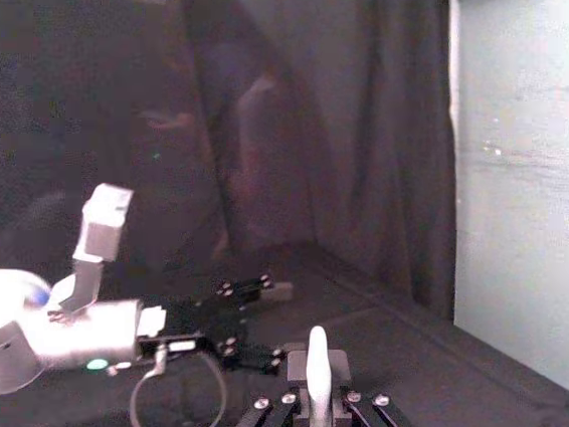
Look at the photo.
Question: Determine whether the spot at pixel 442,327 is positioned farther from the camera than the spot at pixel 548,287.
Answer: No.

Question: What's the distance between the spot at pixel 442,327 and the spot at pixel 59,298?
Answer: ~45.6 cm.

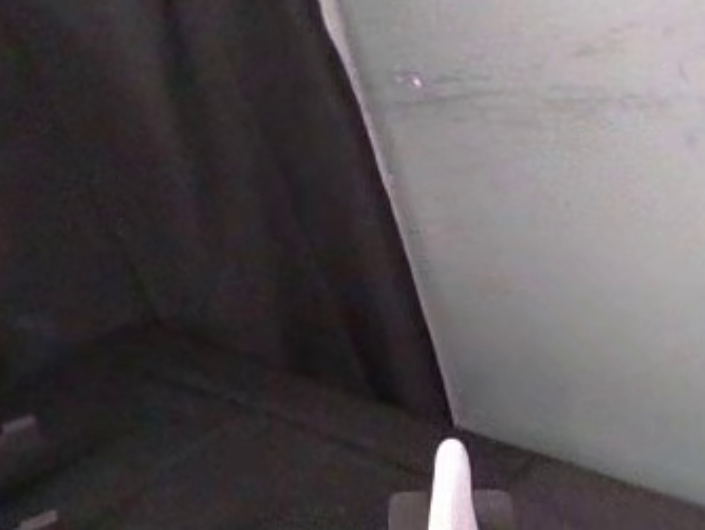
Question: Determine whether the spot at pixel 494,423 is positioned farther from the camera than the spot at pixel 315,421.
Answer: Yes.

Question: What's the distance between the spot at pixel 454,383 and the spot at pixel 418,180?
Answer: ~30.0 cm.

